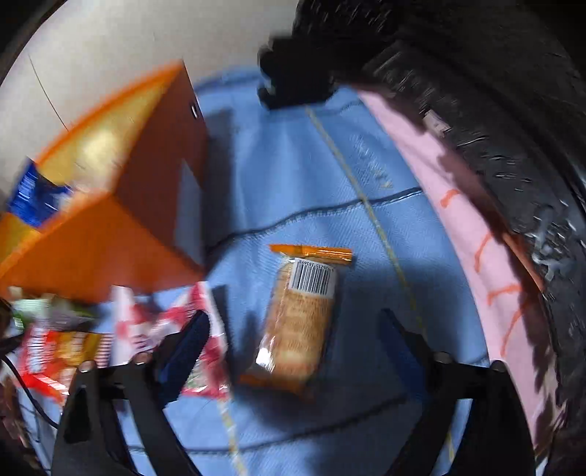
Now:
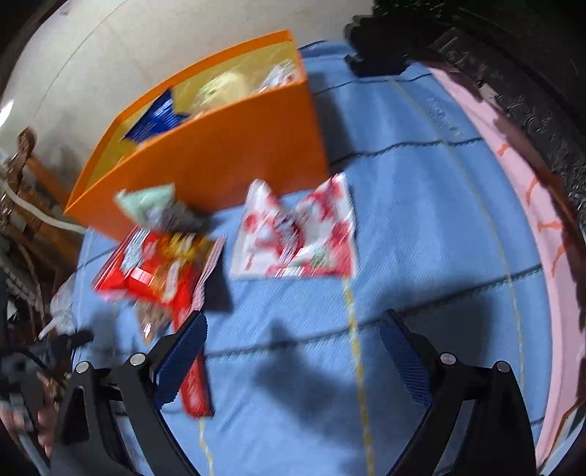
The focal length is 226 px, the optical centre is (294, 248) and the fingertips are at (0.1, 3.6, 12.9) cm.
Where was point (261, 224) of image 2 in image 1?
[131, 332]
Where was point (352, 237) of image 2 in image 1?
[224, 355]
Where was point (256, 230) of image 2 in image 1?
[128, 337]
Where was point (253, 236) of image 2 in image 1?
[127, 342]
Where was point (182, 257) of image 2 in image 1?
[75, 362]
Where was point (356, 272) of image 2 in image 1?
[232, 396]
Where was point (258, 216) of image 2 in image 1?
[127, 324]
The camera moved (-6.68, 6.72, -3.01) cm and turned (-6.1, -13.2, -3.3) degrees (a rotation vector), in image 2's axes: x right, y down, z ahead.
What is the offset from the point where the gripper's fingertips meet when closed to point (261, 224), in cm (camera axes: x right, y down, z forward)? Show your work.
Same point in image 1: (131, 332)
Lens distortion: too large to triangulate
Estimated depth ≈ 18.7 cm
Right of the camera = (x - centre x) · depth / focal length = (261 - 294) · 18.7 / 226 = -2.7 cm
Down from the camera = (y - centre y) · depth / focal length = (224 - 248) · 18.7 / 226 = -2.0 cm
From the fingertips = (right, down, depth) - fingertips = (-2.7, -2.0, 18.7) - (0.1, 3.6, 12.9) = (-2.8, -5.6, 5.8) cm
Is that point where the fingertips would close? no
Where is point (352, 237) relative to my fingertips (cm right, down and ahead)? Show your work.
Same point in image 1: (224, 355)
Lens distortion: too large to triangulate
Estimated depth ≈ 18.3 cm
Right of the camera = (x - centre x) · depth / focal length = (352 - 294) · 18.3 / 226 = 4.7 cm
Down from the camera = (y - centre y) · depth / focal length = (237 - 248) · 18.3 / 226 = -0.9 cm
From the fingertips = (right, down, depth) - fingertips = (4.7, -0.9, 18.3) - (0.1, 3.6, 12.9) = (4.6, -4.5, 5.4) cm
Is that point where the fingertips would close? no
